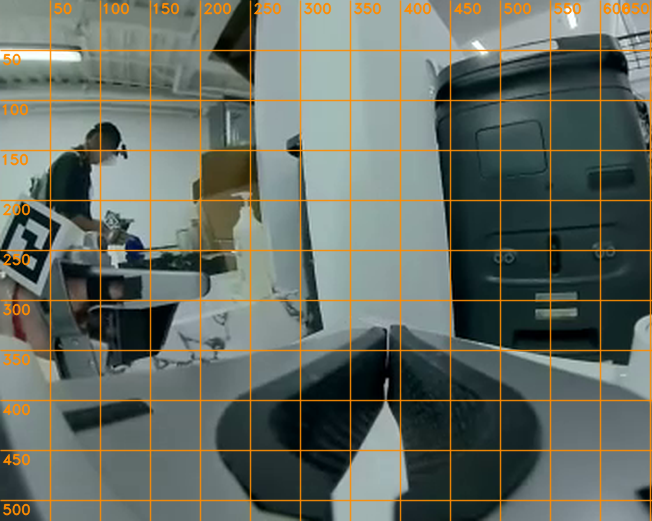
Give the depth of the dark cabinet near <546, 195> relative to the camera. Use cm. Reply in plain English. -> The distance from the camera to the dark cabinet near <546, 195> is 44.7 centimeters.
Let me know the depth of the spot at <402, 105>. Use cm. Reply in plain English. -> Seen from the camera, the spot at <402, 105> lies at a depth of 47.2 centimeters.
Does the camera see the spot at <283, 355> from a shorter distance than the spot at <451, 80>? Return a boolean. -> true
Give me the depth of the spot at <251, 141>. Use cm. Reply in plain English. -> The z-distance from the camera to the spot at <251, 141> is 211.1 centimeters.
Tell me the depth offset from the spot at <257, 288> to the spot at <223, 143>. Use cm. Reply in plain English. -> From the camera, the spot at <223, 143> is more distant than the spot at <257, 288> by 129.4 centimeters.
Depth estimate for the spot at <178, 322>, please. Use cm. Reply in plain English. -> From the lens, the spot at <178, 322> is about 57.8 centimeters away.
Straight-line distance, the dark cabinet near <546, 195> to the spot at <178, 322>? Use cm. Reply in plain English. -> The straight-line distance between the dark cabinet near <546, 195> and the spot at <178, 322> is 85.9 centimeters.
